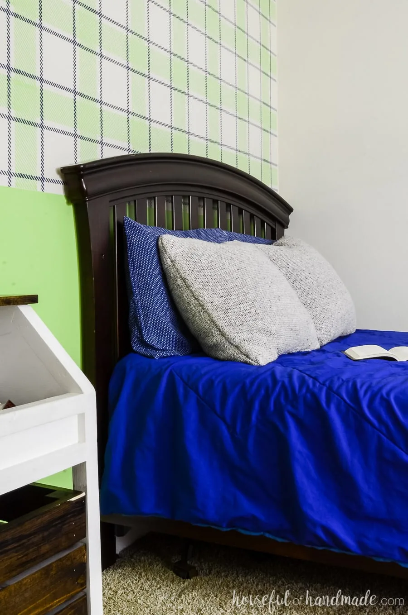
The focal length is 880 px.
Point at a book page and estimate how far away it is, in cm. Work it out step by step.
Pixel: (366, 352)
Endpoints: (344, 352), (387, 351)
Apparent span = √((387 − 344)² + (352 − 351)²) = 43 px
Physical span ≈ 14.6 cm
Distance from the camera = focal length × physical span / apparent span = 880 × 14.6 / 43 = 298.8 cm
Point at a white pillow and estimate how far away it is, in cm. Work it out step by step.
Pixel: (235, 300)
Endpoints: (158, 242), (312, 349)
Apparent span = √((312 − 158)² + (349 − 242)²) = 188 px
Physical span ≈ 62.0 cm
Distance from the camera = focal length × physical span / apparent span = 880 × 62.0 / 188 = 290.2 cm
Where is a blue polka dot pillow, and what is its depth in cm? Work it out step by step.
Pixel: (155, 292)
Endpoints: (154, 227), (159, 357)
Apparent span = √((159 − 154)² + (357 − 227)²) = 130 px
Physical span ≈ 43.2 cm
Distance from the camera = focal length × physical span / apparent span = 880 × 43.2 / 130 = 292.4 cm
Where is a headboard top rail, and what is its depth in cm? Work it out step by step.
Pixel: (168, 175)
Endpoints: (61, 169), (292, 208)
Apparent span = √((292 − 61)² + (208 − 169)²) = 234 px
Physical span ≈ 84.8 cm
Distance from the camera = focal length × physical span / apparent span = 880 × 84.8 / 234 = 318.9 cm
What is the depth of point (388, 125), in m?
4.071
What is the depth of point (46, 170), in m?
2.774
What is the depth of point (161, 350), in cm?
290.0
